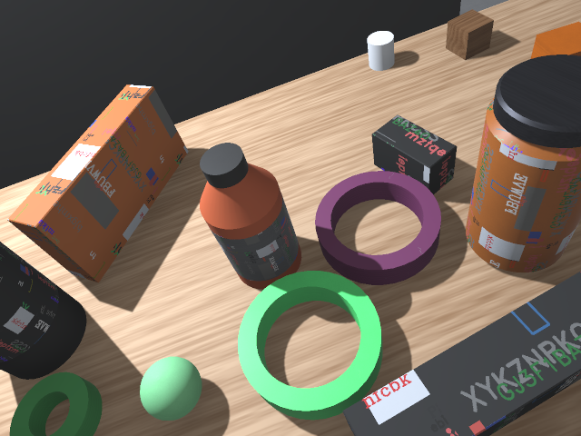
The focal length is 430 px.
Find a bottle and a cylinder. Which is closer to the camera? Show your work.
Bottle: pixel (248, 217), depth ≈ 29.7 cm
Cylinder: pixel (380, 50), depth ≈ 49.6 cm
Comparison: 29.7 < 49.6
Closer to the camera: bottle
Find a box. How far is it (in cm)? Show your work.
Pixel: (103, 184)
Opposite edges: (49, 254), (167, 114)
Apparent size = √((167 − 49)² + (254 − 114)²) = 183 px
Actual size ≈ 17.8 cm
Depth = focal length × actual size ÷ apparent size = 430 × 17.8 ÷ 183 = 41.8 cm
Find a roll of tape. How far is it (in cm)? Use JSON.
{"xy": [51, 397], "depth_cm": 33.5}
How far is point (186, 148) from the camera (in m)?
0.495
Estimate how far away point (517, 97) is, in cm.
24.0
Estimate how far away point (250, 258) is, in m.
0.329
